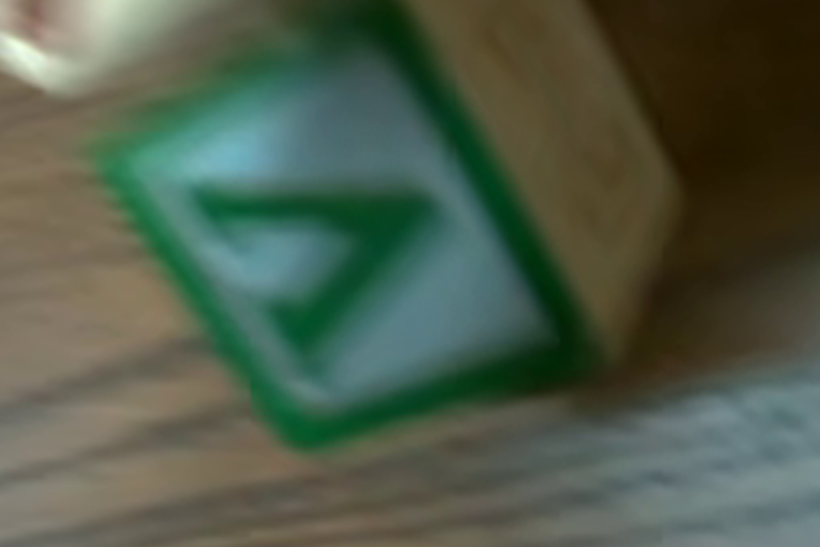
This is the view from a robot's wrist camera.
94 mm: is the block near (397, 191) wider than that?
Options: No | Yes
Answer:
No
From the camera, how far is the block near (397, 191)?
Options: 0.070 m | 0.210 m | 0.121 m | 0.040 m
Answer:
0.070 m
